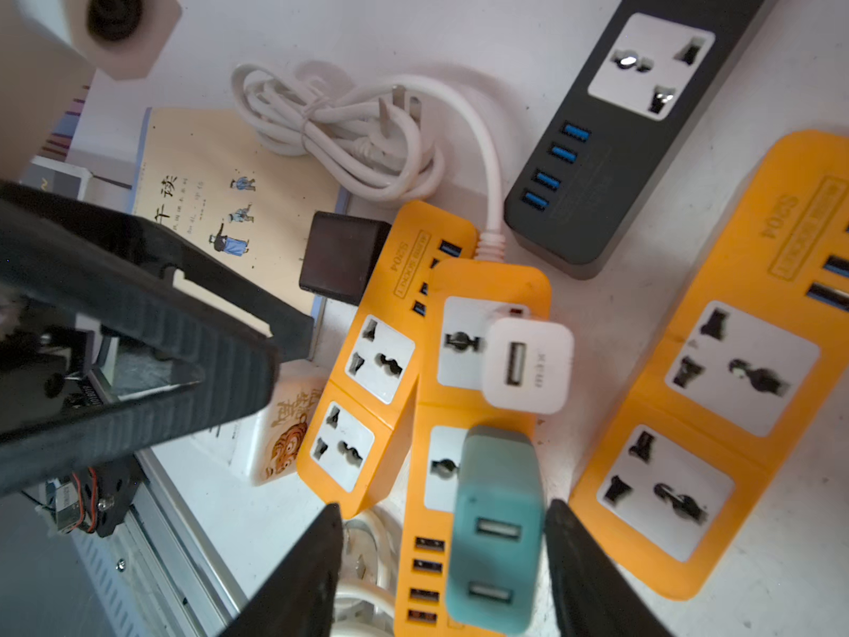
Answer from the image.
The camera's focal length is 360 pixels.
To center on the white plug at x=530, y=348, the arm must translate right.
Along where the gripper points, the separation between its tips and the white plug at x=530, y=348 is 3 cm.
The range from the camera to the teal plug at x=498, y=505 is 10 cm.
Seen from the wrist camera, the white plug at x=530, y=348 sits off the gripper axis vertically, at 3 cm up.
With respect to the fingers, the teal plug at x=498, y=505 is located on the right.
